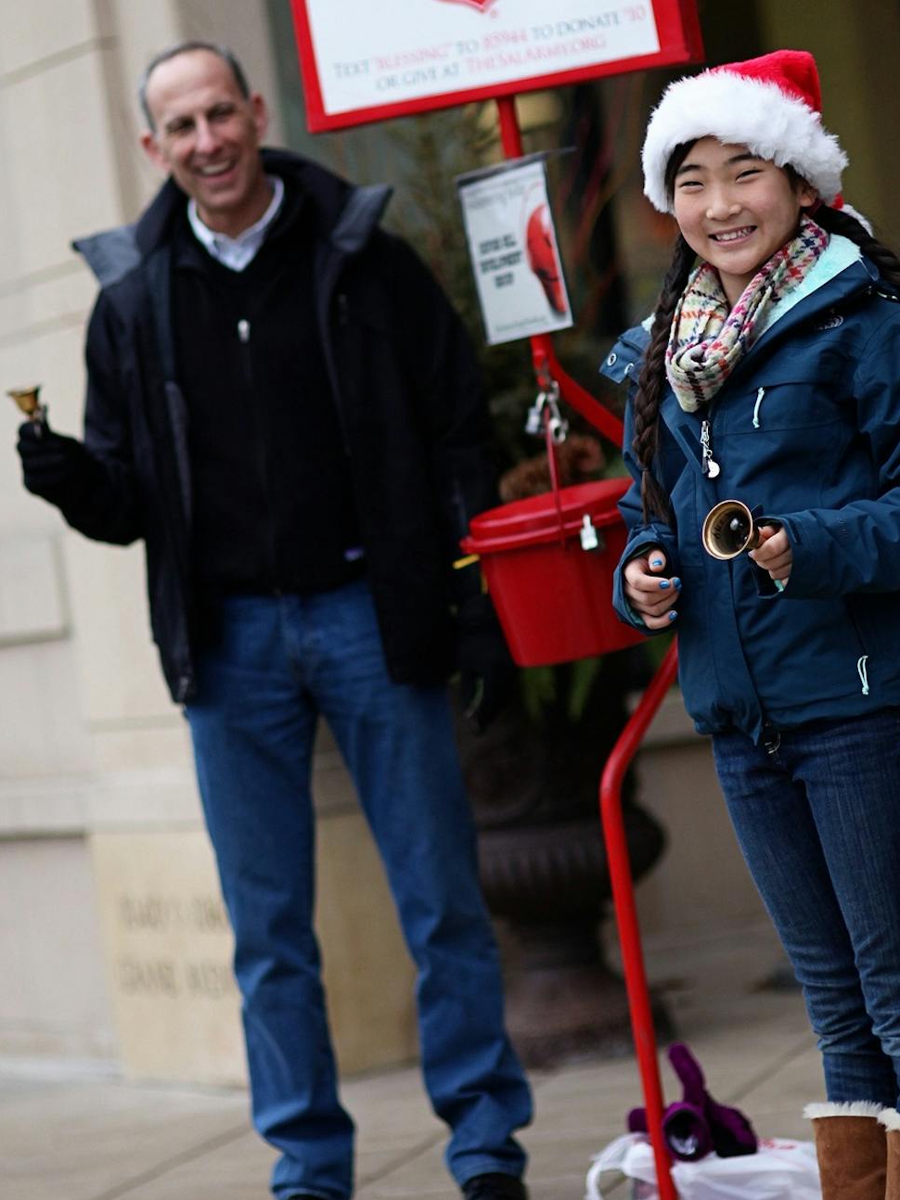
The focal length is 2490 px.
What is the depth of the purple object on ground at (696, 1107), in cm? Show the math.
Endpoints: (671, 1044), (755, 1152)
Actual size ≈ 23.8 cm
Size in the image = √((755 − 671)² + (1152 − 1044)²) = 137 px
Depth = focal length × actual size / size in the image = 2490 × 23.8 / 137 = 432.6 cm
